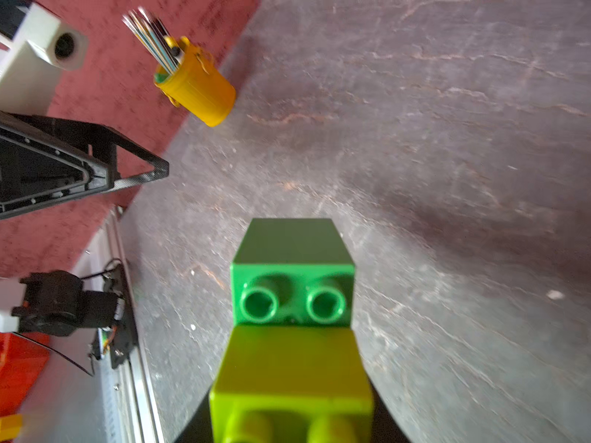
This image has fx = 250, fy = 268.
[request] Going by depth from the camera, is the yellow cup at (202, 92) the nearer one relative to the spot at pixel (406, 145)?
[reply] No.
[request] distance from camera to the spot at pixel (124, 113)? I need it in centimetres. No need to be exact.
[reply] 57
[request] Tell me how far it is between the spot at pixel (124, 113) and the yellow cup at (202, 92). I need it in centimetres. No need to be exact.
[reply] 27
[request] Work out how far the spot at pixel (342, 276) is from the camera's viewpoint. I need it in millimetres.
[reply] 67
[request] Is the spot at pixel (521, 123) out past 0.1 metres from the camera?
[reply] Yes.
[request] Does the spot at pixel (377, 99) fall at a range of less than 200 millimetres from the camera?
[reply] No.
